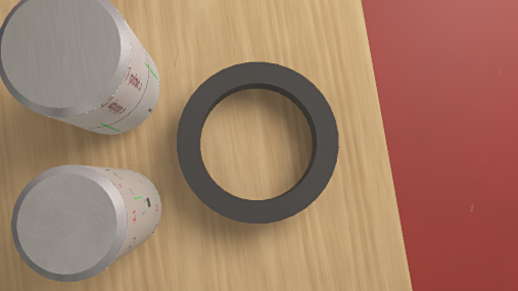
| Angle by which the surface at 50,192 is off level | 0 degrees |
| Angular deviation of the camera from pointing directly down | 4 degrees |
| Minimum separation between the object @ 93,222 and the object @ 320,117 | 21mm |
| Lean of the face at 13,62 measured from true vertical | 90 degrees |
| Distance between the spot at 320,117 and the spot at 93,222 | 172mm |
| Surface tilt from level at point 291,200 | 0 degrees |
